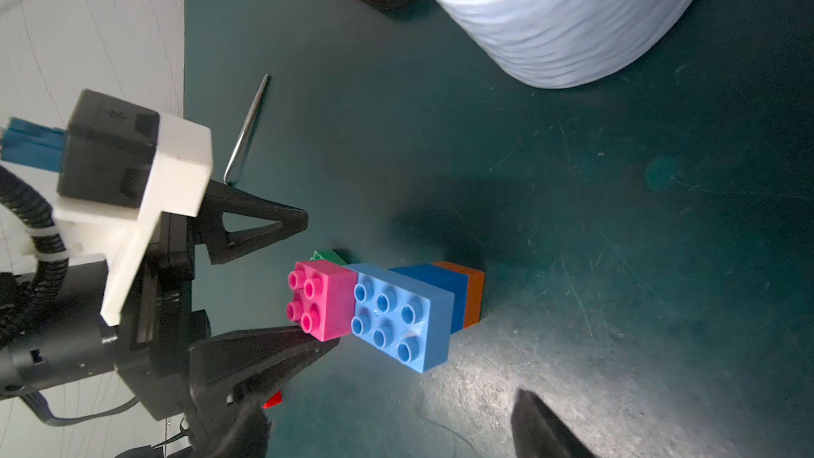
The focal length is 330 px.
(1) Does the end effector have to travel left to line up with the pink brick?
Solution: Yes
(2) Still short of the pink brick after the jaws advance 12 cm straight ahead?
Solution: No
